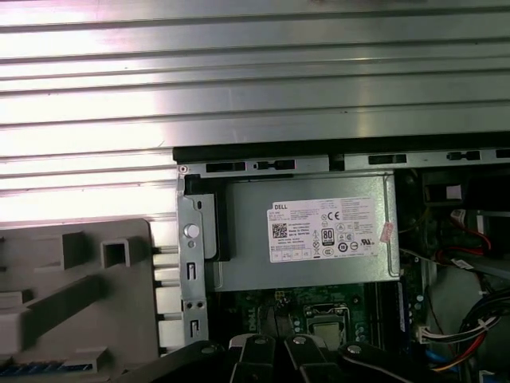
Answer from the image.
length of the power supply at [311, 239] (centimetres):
12
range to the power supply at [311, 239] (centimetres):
22
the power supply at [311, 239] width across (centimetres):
8
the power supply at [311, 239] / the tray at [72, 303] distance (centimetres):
25
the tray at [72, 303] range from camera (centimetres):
31
